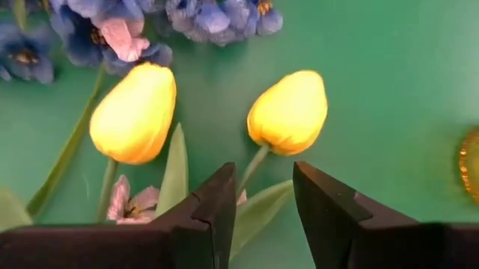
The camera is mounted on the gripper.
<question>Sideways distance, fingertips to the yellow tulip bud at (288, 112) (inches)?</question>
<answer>Right by 0.5 inches.</answer>
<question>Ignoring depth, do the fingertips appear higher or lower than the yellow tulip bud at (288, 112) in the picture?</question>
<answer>Lower.</answer>
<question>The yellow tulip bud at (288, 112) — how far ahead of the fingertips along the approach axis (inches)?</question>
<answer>0.8 inches.</answer>
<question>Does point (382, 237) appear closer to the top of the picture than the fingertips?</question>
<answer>No.</answer>
